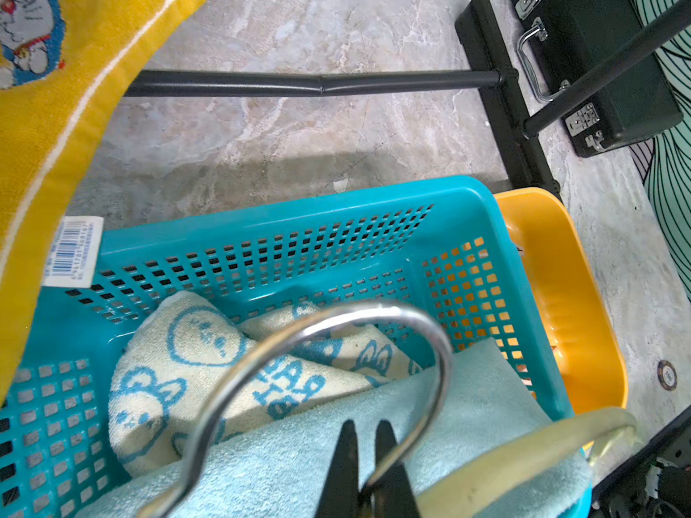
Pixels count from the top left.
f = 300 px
Q: Compare the depth of point (329, 368) and point (673, 198); which is closer to the camera?
A: point (329, 368)
Q: Range to point (504, 319)? (Unit: cm)
A: around 25.0 cm
Q: Is distance camera to point (504, 366) smaller than 43 cm?
A: yes
Q: Work out how far point (673, 198) is from point (504, 319). (Unit: cm)
A: around 55.7 cm
